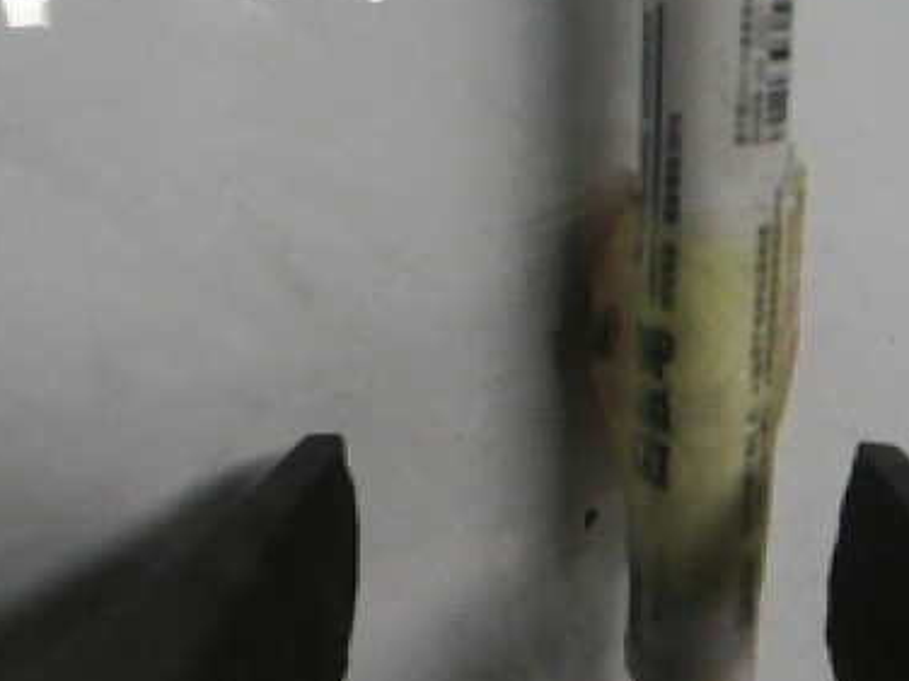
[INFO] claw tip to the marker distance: 35 mm
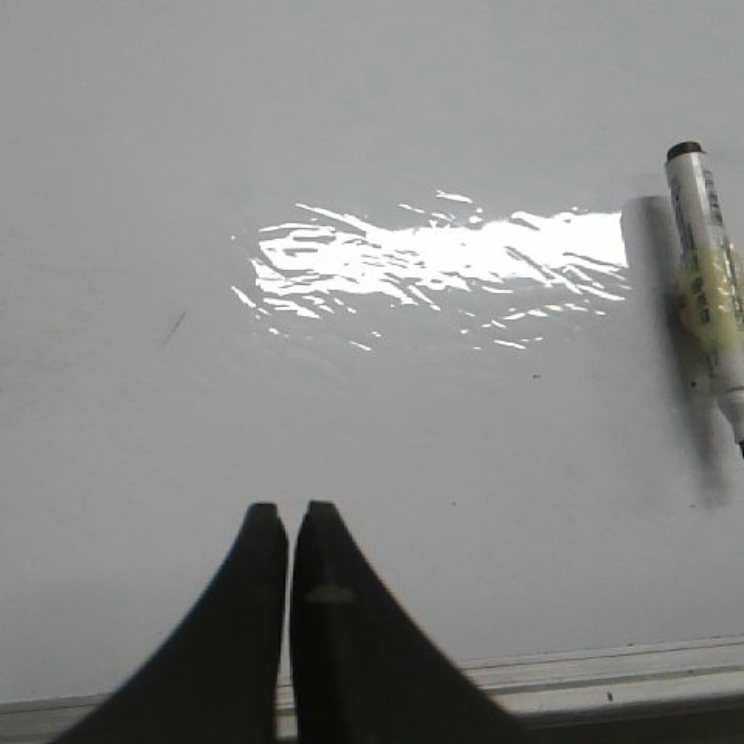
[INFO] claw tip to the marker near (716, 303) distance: 232 mm
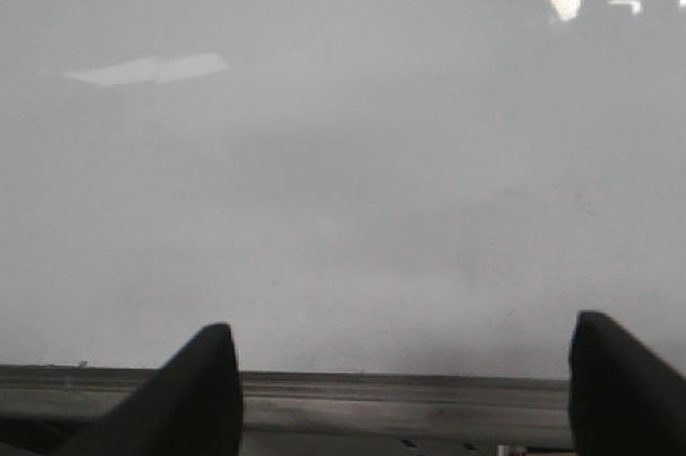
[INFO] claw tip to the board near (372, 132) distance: 92 mm
